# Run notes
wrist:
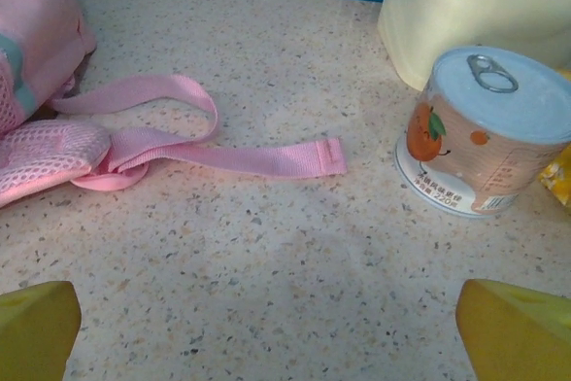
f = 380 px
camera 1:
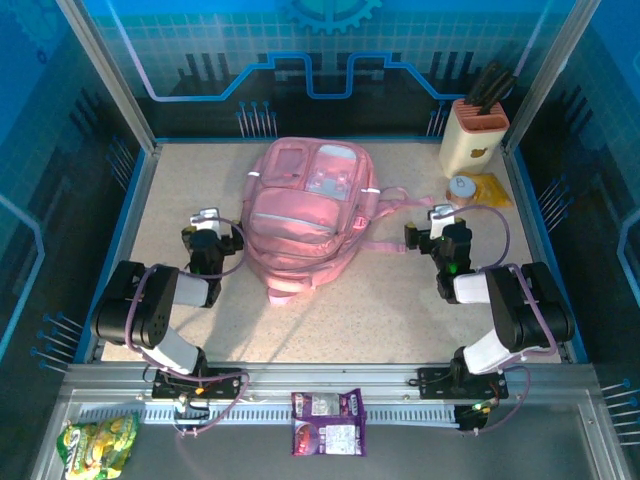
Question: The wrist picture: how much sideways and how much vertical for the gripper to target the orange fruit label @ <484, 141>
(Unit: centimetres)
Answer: Right: 10.5 cm, then up: 0.0 cm.

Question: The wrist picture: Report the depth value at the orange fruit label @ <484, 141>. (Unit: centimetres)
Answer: About 18.0 cm.

